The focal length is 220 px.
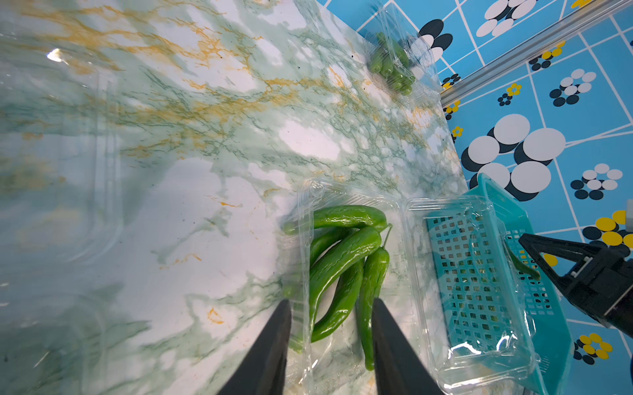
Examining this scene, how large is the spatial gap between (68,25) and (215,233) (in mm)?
154

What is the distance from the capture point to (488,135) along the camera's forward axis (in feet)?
2.155

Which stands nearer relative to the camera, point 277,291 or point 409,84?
point 277,291

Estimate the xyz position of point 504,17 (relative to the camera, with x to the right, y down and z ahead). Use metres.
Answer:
(0.401, -0.357, 0.501)

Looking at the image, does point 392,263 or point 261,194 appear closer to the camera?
point 261,194

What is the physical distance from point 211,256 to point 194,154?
0.074 meters

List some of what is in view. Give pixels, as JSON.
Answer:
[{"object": "open clear container", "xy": [418, 274]}, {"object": "empty clear container", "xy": [68, 171]}]

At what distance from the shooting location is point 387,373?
0.072 meters

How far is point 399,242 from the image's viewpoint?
0.323m

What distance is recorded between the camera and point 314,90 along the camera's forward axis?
290 mm

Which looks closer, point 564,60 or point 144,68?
point 144,68

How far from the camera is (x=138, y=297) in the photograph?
12.7cm

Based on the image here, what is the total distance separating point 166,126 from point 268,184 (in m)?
0.087

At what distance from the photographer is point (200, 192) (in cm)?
16.5

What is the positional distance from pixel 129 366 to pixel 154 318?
0.021 m

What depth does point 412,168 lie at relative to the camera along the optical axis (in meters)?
0.422

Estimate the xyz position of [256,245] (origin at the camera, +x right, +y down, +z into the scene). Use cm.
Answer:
(-5.8, 4.6, 18.2)

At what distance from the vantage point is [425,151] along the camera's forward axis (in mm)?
497
